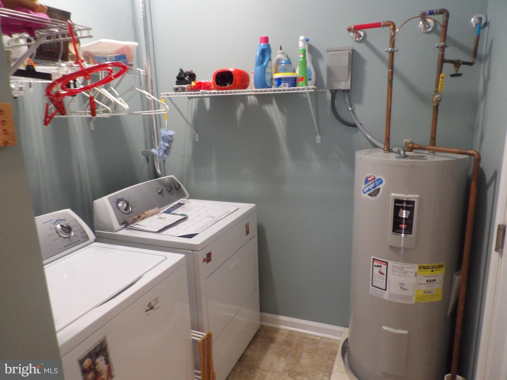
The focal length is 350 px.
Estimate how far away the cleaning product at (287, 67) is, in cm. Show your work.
Edges: (277, 69), (294, 69)
Real size ≈ 9.2 cm
Size in the image = 294 - 277 = 17 px
Depth = focal length * real size / size in the image = 350 * 9.2 / 17 = 189.4 cm
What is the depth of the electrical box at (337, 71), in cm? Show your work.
Edges: (339, 47), (339, 90)
Real size ≈ 23.9 cm
Size in the image = 90 - 47 = 43 px
Depth = focal length * real size / size in the image = 350 * 23.9 / 43 = 194.5 cm
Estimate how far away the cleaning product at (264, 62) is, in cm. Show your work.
Edges: (263, 36), (262, 88)
Real size ≈ 28.6 cm
Size in the image = sqrt((263 - 262)^2 + (88 - 36)^2) = 52 px
Depth = focal length * real size / size in the image = 350 * 28.6 / 52 = 192.5 cm
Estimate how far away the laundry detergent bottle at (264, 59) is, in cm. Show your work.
Edges: (263, 36), (262, 88)
Real size ≈ 28.7 cm
Size in the image = sqrt((263 - 262)^2 + (88 - 36)^2) = 52 px
Depth = focal length * real size / size in the image = 350 * 28.7 / 52 = 193.2 cm
